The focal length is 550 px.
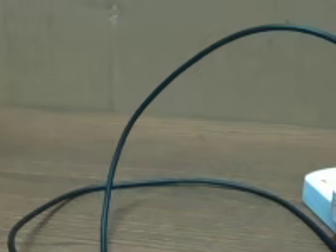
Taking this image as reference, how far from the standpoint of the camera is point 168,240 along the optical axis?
42.2cm

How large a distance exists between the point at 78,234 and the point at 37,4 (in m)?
0.30

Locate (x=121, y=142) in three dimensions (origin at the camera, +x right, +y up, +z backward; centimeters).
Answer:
(-4.1, -1.4, -48.2)

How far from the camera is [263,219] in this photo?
449 millimetres

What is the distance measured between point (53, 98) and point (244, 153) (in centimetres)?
24.9

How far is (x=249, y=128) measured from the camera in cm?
61.4

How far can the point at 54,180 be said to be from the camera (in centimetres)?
50.6

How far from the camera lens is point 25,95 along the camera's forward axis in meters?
0.67

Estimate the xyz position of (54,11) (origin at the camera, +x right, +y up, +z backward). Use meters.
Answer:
(-0.129, 0.130, -0.621)

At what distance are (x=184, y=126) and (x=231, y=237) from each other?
21.2cm

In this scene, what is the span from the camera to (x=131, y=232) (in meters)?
0.43

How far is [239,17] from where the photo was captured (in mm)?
588

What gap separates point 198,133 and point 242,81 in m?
0.08

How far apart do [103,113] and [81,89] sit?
0.125 ft

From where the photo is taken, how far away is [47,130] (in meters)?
0.61

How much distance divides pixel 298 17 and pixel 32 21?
29.7 centimetres

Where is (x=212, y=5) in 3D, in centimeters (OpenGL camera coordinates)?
(4.8, 12.8, -58.8)

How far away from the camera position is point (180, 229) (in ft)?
1.43
